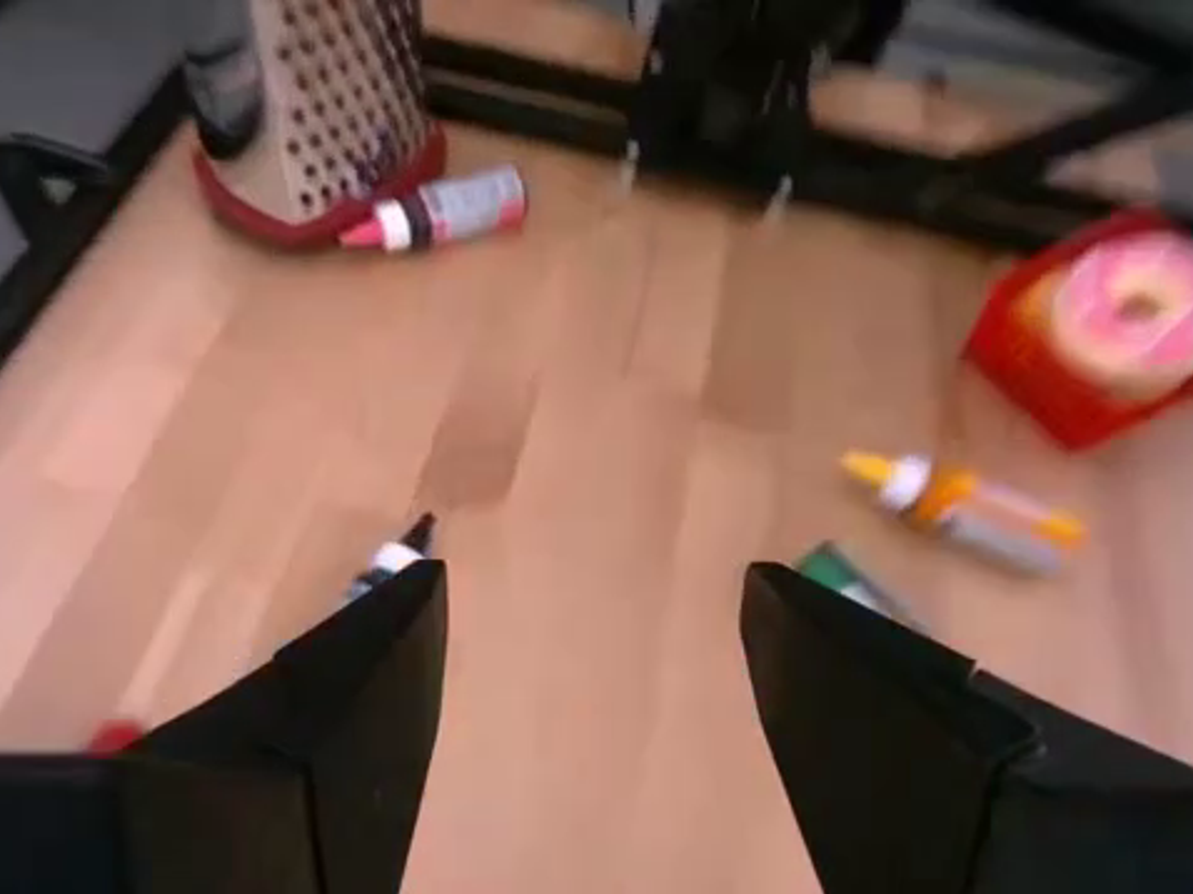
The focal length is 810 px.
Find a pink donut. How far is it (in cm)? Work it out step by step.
Pixel: (1151, 298)
Opposite edges: (1103, 385), (1189, 238)
Apparent span = √((1189 − 1103)² + (385 − 238)²) = 170 px
True span ≈ 9.4 cm
Distance = focal length × true span / apparent span = 810 × 9.4 / 170 = 44.8 cm
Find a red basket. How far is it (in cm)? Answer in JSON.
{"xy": [1074, 408], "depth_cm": 45.4}
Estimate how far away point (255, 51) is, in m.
0.40
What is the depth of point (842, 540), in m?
0.43
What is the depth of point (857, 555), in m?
0.43
